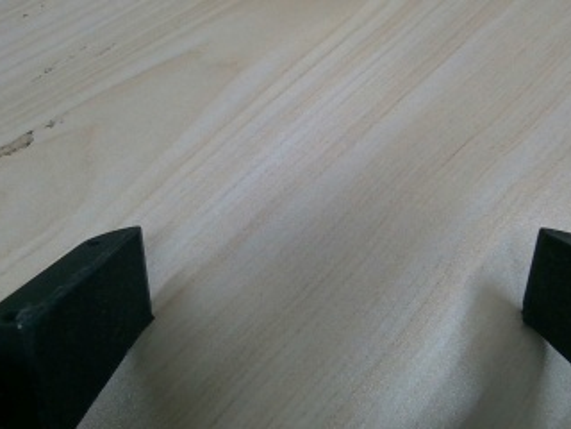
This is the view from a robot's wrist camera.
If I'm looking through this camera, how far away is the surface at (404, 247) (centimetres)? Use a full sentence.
The surface at (404, 247) lies at roughly 10 centimetres from the camera.
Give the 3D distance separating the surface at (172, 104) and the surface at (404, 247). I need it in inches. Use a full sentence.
The actual distance between the surface at (172, 104) and the surface at (404, 247) is close to 3 inches.
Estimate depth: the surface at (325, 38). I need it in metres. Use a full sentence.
Measured from the camera, the surface at (325, 38) is 0.14 metres away.
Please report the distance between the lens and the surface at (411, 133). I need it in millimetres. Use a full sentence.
The surface at (411, 133) lies at roughly 121 millimetres from the camera.
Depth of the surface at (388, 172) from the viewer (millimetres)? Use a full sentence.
The surface at (388, 172) sits 115 millimetres from the camera.
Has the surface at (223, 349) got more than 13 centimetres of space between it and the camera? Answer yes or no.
no
